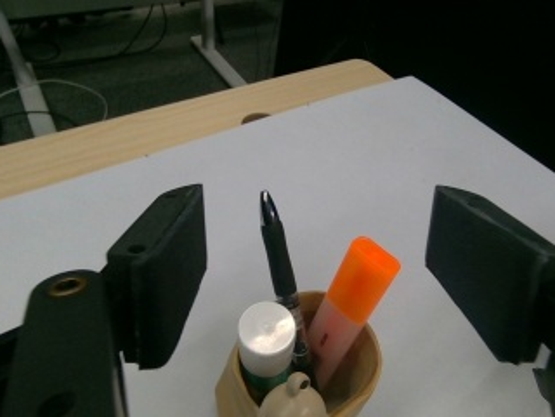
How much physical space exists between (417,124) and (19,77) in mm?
1499

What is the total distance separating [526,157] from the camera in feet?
1.441

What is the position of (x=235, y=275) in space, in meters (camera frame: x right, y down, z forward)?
(-0.033, 0.052, 0.298)

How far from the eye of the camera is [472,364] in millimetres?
269

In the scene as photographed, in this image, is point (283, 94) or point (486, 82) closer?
point (283, 94)

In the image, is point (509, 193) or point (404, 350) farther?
point (509, 193)

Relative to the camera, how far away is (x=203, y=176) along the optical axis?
36.4 cm

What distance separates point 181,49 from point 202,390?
1.791m

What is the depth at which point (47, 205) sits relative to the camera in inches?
12.78

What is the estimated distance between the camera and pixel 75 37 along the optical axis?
68.42 inches

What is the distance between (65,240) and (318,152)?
9.83 inches

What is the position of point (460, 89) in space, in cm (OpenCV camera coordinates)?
(48.3, -31.4, 96.9)

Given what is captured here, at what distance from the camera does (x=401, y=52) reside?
1.248m

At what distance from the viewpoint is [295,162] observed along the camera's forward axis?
0.390 m

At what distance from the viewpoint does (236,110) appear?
0.474 metres

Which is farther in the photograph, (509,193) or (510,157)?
(510,157)

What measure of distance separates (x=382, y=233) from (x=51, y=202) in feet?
0.952

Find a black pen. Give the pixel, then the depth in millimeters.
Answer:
[278,261], 185 millimeters

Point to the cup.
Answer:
(358, 376)
